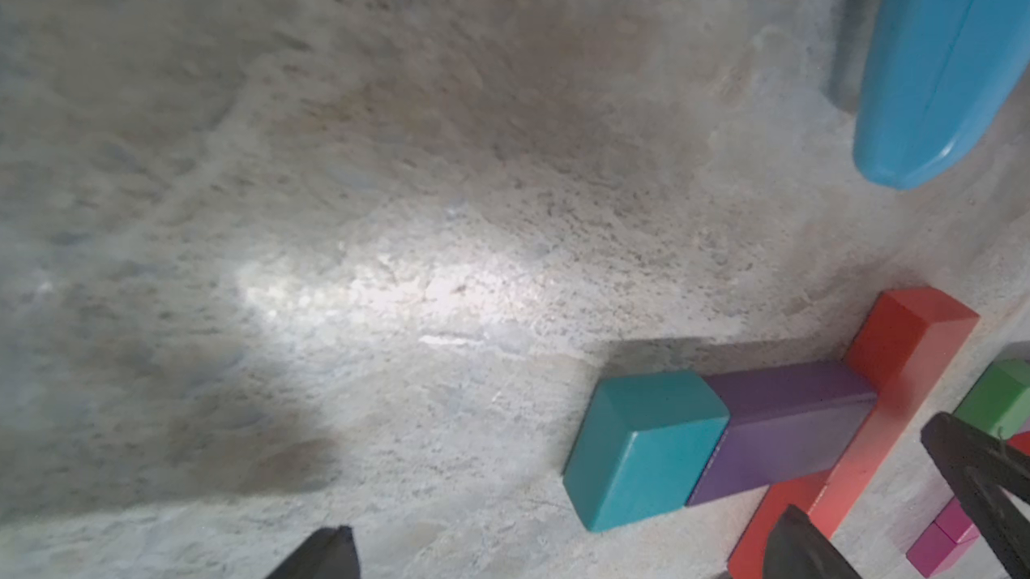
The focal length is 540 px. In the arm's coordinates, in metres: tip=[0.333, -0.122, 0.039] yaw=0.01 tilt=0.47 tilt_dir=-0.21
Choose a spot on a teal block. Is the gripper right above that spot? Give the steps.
Teal block: pixel (648, 445)
Going straight down, the gripper lands at: (511, 430)
Offset right in the picture ≈ 0.024 m
Offset up in the picture ≈ -0.001 m
Picture right, in the arm's axes = (cos(yaw), sin(yaw)) = (cos(0.01), sin(0.01)) = (1.000, 0.010)
Picture up, in the arm's axes = (-sin(yaw), cos(yaw)) = (-0.010, 1.000)
Move = offset right * picture right + offset up * picture up = 0.024 * (1.000, 0.010) + (-0.001) * (-0.010, 1.000) = (0.024, -0.001) m
Target = tip + move = (0.333, -0.122) + (0.024, -0.001) = (0.357, -0.123) m
Length of the move = sqrt(0.024^2 + (-0.001)^2) = 0.024 m
Lined up (within 0.02 m)? 0.024 >= 0.02, so no
